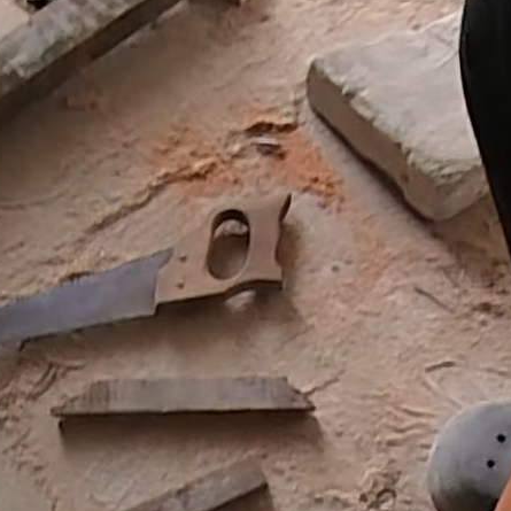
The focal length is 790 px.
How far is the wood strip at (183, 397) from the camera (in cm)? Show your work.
Edge pixels: (54, 407), (311, 401)
Physical span ~ 21.8 cm
Span in the image = sqrt((311 - 54)**2 + (407 - 401)**2) = 257 px
Depth = focal length * physical span / span in the image = 790 * 21.8 / 257 = 67.0 cm
